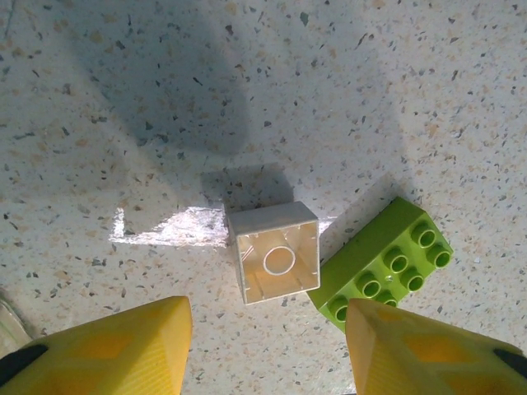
Cutting a strip off one side of this photo to lose the white lego at (275, 238) but keep the green brick at (384, 263), which side should I cut, right or left?
=> left
If the picture were mirrored horizontally, on which side of the green brick at (384, 263) would the white lego at (275, 238) show up, left or right?
=> right
